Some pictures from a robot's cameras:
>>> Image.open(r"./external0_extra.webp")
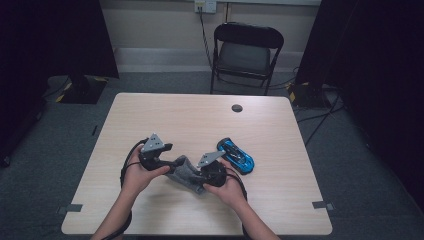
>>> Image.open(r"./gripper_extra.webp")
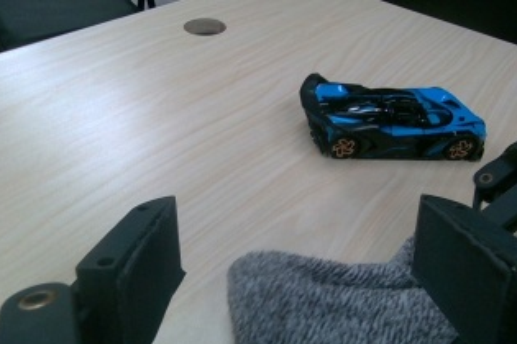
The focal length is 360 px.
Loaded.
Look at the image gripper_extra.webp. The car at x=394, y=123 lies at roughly 26 cm from the camera.
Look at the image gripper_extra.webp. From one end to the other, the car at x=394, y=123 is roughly 13 cm.
